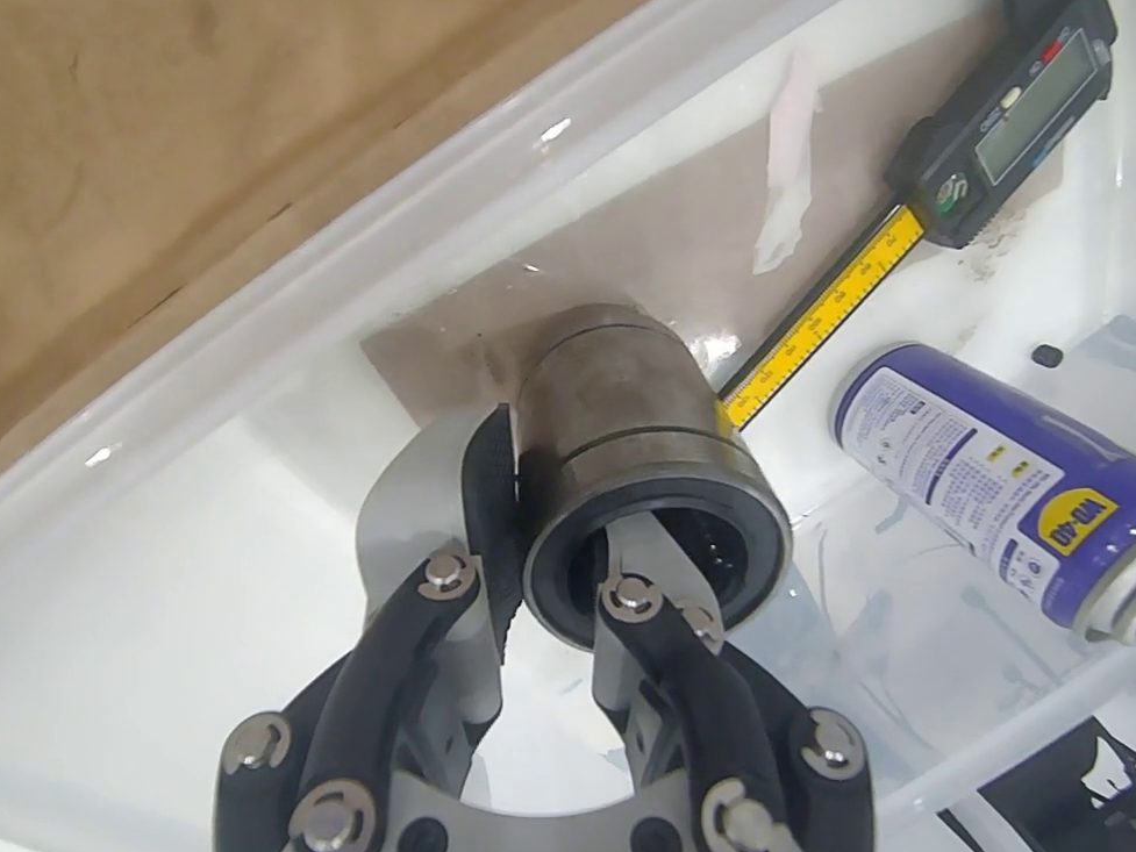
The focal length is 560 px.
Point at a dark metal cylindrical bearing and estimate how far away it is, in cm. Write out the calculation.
Pixel: (624, 428)
Edge pixels: (519, 479), (759, 468)
Apparent span = √((759 − 519)² + (479 − 468)²) = 240 px
Actual span ≈ 5.1 cm
Depth = focal length × actual span / apparent span = 560 × 5.1 / 240 = 11.9 cm
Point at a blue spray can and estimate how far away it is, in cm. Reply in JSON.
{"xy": [1115, 548], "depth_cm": 11.3}
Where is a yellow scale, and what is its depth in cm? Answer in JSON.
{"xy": [842, 292], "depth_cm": 15.9}
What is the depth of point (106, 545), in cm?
15.7
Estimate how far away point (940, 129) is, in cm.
13.7
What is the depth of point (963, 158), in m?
0.138
